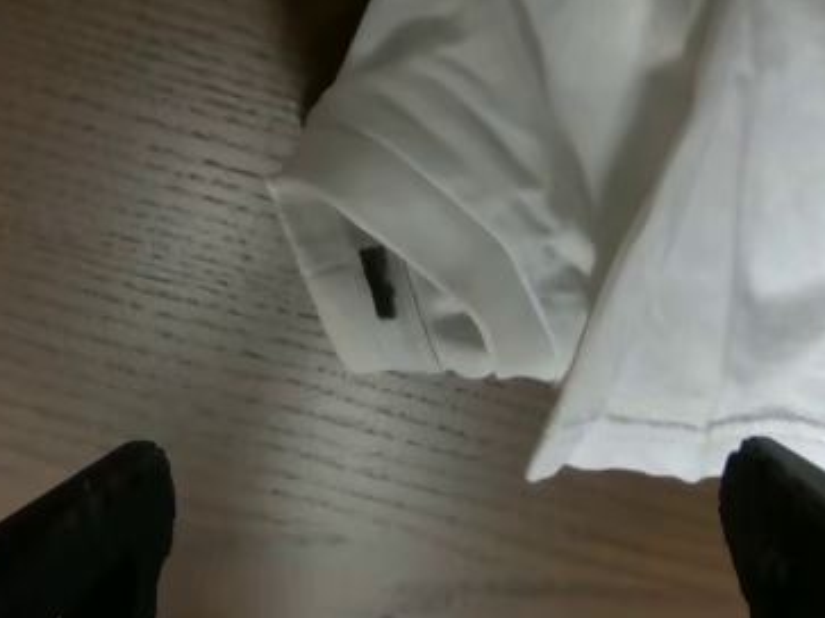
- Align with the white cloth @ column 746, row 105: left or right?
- Right.
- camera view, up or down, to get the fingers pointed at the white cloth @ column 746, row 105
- Up.
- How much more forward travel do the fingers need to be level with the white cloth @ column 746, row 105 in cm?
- 8.9 centimetres.
